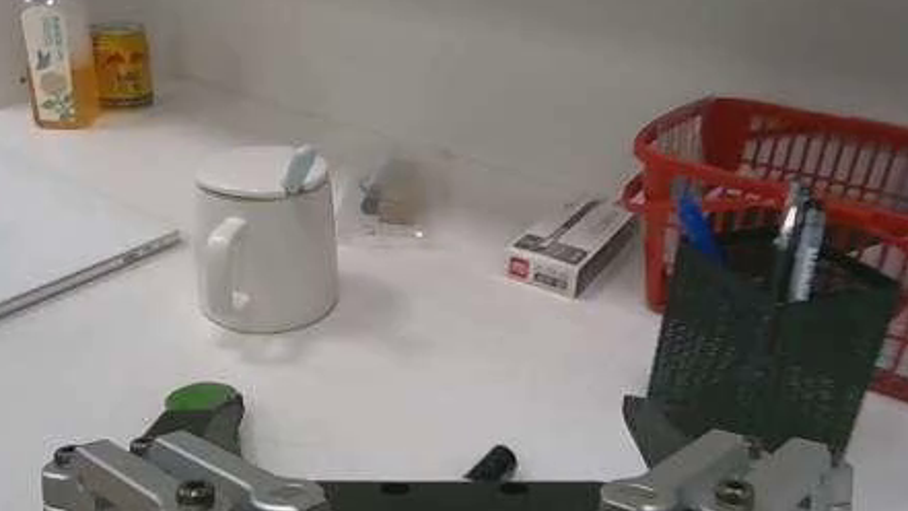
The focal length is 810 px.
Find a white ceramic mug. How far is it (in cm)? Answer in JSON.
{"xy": [266, 240], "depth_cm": 47.1}
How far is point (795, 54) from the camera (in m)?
0.576
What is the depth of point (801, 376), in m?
0.356
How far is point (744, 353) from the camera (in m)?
0.358
